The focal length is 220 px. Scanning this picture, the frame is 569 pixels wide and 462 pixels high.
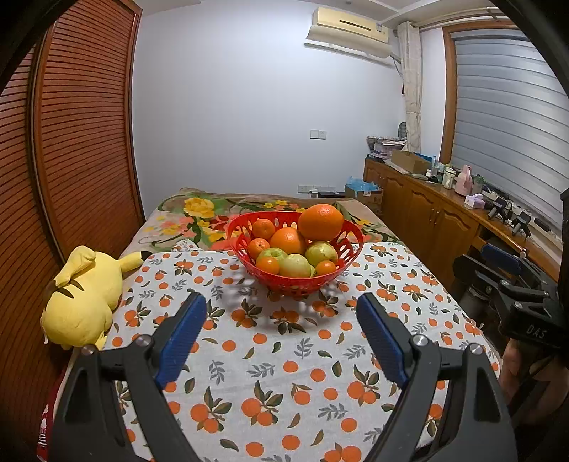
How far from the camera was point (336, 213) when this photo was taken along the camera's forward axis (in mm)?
417

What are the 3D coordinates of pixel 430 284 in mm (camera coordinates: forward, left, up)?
(402, -335, -110)

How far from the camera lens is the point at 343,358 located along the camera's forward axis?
0.894 ft

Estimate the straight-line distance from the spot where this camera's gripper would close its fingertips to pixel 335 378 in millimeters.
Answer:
207

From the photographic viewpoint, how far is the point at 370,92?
1.83 metres

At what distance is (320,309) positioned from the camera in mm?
360

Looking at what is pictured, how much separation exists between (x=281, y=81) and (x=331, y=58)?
0.60 m

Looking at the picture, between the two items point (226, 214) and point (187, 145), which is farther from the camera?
point (187, 145)

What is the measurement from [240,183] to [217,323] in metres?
2.03

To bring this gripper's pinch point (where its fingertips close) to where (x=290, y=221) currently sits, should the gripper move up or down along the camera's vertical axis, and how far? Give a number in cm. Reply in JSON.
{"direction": "up", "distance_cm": 6.7}

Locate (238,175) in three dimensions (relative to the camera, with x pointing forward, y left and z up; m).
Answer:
(2.153, 0.445, 0.625)

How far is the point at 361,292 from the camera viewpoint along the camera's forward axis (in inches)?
15.50

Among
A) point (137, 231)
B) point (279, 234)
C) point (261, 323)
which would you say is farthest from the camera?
point (137, 231)

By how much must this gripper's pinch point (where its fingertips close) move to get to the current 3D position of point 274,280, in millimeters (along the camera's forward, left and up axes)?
(182, 11, -29)

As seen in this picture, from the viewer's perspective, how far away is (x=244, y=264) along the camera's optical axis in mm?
324

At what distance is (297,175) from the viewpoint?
225.6 centimetres

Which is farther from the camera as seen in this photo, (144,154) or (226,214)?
(144,154)

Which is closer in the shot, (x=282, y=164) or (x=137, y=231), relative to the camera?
(x=137, y=231)

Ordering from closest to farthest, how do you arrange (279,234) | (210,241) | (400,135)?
(279,234)
(210,241)
(400,135)

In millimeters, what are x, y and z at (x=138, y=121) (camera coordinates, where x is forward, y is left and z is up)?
(1628, 1449, 1159)

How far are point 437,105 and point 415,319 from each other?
7.025 ft

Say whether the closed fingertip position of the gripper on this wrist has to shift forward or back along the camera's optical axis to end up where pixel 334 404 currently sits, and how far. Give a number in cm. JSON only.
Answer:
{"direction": "forward", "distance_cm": 7.8}

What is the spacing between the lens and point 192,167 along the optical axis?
2.02 metres

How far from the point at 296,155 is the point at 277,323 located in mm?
2055

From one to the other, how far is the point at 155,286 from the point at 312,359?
12.67 inches

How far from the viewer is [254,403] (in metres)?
0.21

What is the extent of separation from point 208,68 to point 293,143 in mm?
1164
